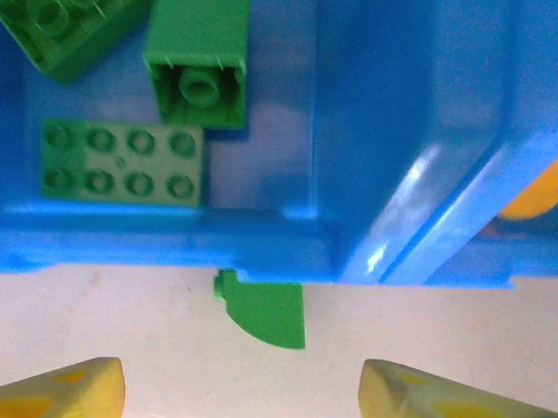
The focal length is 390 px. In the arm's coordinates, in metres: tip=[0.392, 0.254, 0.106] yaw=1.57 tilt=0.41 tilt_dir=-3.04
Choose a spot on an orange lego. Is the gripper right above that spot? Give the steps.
Orange lego: pixel (533, 199)
Going straight down, the gripper lands at: (249, 321)
Gap right in the picture ~ 0.095 m
Gap up in the picture ~ 0.046 m
Picture right, in the arm's axes = (cos(yaw), sin(yaw)) = (cos(1.57), sin(1.57)) = (0.001, 1.000)
Picture up, in the arm's axes = (-sin(yaw), cos(yaw)) = (-1.000, 0.001)
Move = gap right * picture right + gap up * picture up = 0.095 * (0.001, 1.000) + 0.046 * (-1.000, 0.001) = (-0.046, 0.095) m
Target = tip + move = (0.392, 0.254) + (-0.046, 0.095) = (0.346, 0.349) m
Length of the move = sqrt((-0.046)**2 + 0.095**2) = 0.106 m
Lined up (within 0.02 m)? 0.106 >= 0.02, so no
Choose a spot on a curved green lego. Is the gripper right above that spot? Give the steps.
Curved green lego: pixel (270, 313)
Going straight down, the gripper lands at: (249, 321)
Gap right in the picture ~ 0.008 m
Gap up in the picture ~ 0.004 m
Picture right, in the arm's axes = (cos(yaw), sin(yaw)) = (cos(1.57), sin(1.57)) = (0.001, 1.000)
Picture up, in the arm's axes = (-sin(yaw), cos(yaw)) = (-1.000, 0.001)
Move = gap right * picture right + gap up * picture up = 0.008 * (0.001, 1.000) + 0.004 * (-1.000, 0.001) = (-0.004, 0.008) m
Target = tip + move = (0.392, 0.254) + (-0.004, 0.008) = (0.388, 0.262) m
Length of the move = sqrt((-0.004)**2 + 0.008**2) = 0.009 m
Lined up (within 0.02 m)? 0.009 < 0.02, so yes
